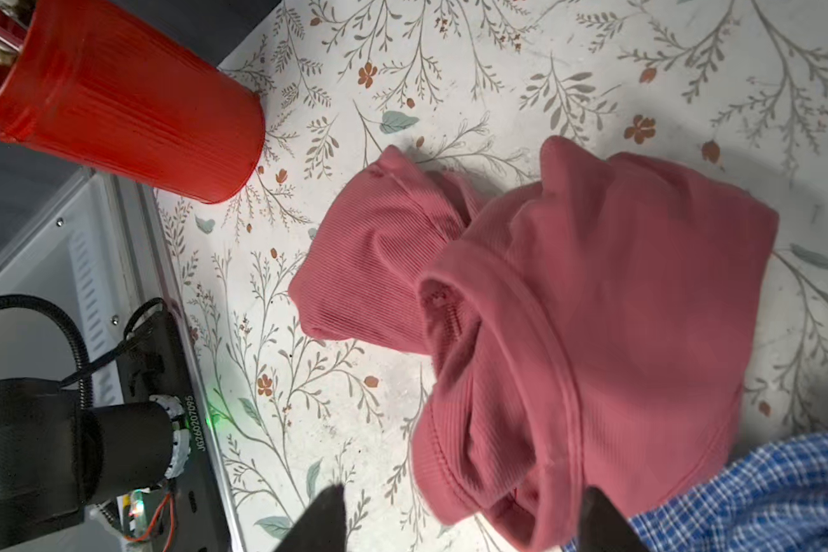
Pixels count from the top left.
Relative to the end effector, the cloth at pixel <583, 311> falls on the right.
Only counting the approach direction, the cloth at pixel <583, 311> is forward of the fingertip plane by 67 millimeters.
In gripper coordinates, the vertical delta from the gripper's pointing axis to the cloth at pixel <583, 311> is 6 millimeters up.
